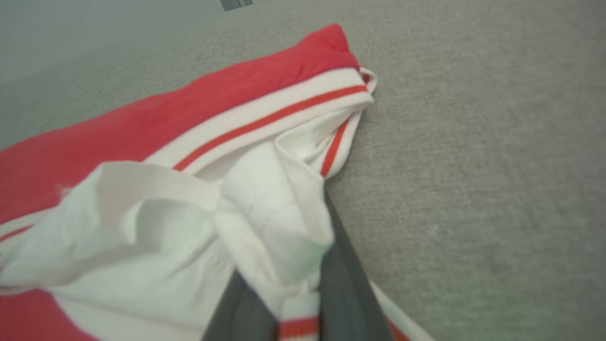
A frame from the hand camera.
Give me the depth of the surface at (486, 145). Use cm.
It's 8.7 cm away.
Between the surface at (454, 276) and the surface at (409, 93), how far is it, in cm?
Just about 7.9 cm.
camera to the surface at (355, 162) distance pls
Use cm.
It's 9.4 cm away.
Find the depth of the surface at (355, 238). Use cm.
The depth is 7.9 cm.
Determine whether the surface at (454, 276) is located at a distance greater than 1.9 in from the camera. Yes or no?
Yes.
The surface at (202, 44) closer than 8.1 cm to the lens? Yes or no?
No.
